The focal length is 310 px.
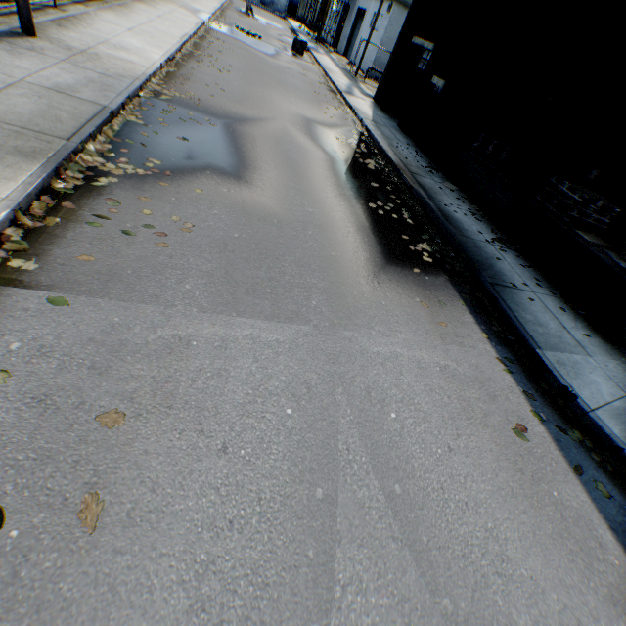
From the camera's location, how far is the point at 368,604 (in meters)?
2.35

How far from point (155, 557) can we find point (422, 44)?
19.8 meters

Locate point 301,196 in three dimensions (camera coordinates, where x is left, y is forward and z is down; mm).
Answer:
(246, 6832, -2551)

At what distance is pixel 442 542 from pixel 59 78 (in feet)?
32.3

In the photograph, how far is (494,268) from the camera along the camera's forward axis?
721 cm

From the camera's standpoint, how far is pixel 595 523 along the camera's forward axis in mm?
3549

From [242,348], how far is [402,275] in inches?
143

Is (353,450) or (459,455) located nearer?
(353,450)

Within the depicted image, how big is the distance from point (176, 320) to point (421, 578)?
3.34 m

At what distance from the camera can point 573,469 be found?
3.99 meters

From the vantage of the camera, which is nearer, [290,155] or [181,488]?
[181,488]

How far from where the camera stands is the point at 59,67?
6621 mm

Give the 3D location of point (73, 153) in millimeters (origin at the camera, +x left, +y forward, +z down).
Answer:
(3638, 4762, -2433)

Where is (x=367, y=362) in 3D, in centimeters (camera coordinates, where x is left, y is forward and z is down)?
(-71, 407, 64)

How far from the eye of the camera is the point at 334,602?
7.52 ft

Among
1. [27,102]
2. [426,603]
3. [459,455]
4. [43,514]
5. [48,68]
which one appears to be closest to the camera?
[43,514]

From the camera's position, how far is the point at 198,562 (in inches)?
86.1

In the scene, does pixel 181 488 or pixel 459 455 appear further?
pixel 459 455

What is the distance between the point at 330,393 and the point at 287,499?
1.18 m

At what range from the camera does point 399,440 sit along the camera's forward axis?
3424mm

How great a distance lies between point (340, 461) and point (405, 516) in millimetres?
746

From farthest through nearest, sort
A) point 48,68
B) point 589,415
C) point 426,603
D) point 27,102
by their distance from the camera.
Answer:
point 48,68 → point 27,102 → point 589,415 → point 426,603

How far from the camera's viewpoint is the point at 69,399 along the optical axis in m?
2.61
